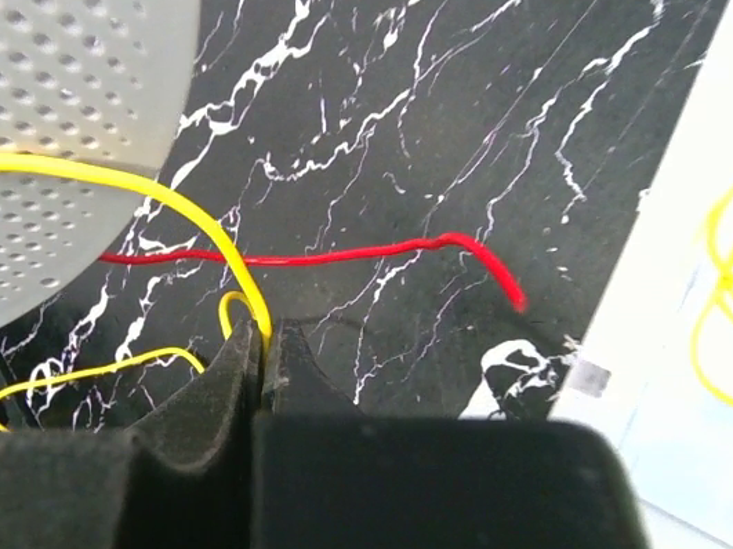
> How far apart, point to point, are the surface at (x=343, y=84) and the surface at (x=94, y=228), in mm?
Roughly 184 mm.
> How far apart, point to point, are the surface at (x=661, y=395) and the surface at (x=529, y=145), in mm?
Roughly 98 mm.
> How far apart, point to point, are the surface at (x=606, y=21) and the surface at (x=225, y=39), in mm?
Roughly 188 mm.
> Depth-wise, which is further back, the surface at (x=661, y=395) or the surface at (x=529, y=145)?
The surface at (x=529, y=145) is deeper.
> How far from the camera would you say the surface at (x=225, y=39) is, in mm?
The camera is 314 mm from the surface at (x=225, y=39).
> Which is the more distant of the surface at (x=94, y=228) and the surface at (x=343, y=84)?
The surface at (x=343, y=84) is the more distant one.
